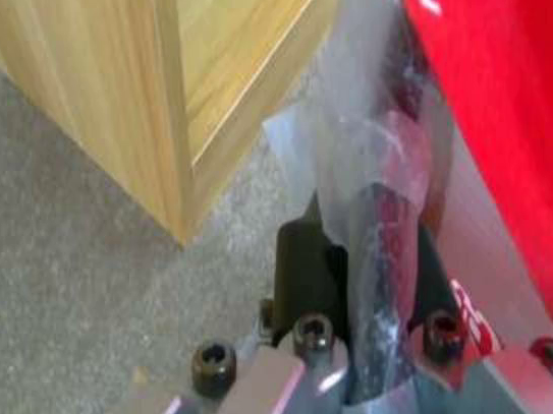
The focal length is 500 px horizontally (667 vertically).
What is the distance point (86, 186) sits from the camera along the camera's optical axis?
45.2 cm

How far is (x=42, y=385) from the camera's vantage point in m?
0.392

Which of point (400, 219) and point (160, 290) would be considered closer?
point (400, 219)

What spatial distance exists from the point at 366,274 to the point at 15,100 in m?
0.459

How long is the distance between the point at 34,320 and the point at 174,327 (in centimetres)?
11.2

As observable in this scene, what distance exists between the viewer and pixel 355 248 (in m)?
0.113

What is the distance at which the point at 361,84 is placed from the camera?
0.121 metres

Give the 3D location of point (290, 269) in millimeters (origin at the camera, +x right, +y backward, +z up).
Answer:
(4, -123, -12)

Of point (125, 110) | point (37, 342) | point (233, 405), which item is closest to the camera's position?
point (233, 405)

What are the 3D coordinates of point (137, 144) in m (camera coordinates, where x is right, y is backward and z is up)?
(-0.099, -0.363, 0.033)

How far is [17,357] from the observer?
15.65 inches

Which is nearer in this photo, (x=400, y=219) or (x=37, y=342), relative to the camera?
(x=400, y=219)

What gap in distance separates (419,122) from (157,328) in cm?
33.8

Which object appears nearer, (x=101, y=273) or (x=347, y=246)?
(x=347, y=246)

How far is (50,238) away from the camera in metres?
0.433

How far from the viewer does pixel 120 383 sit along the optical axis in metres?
0.397

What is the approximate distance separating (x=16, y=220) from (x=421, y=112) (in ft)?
1.347

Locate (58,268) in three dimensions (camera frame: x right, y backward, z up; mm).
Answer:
(-182, -424, -39)

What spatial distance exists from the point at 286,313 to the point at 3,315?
371mm

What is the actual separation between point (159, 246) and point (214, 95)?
117 mm

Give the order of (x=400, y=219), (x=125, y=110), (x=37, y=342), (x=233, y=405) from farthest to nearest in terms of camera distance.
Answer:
(x=37, y=342), (x=125, y=110), (x=400, y=219), (x=233, y=405)

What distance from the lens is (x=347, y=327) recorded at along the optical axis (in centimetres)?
11.0

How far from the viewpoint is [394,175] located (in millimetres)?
114
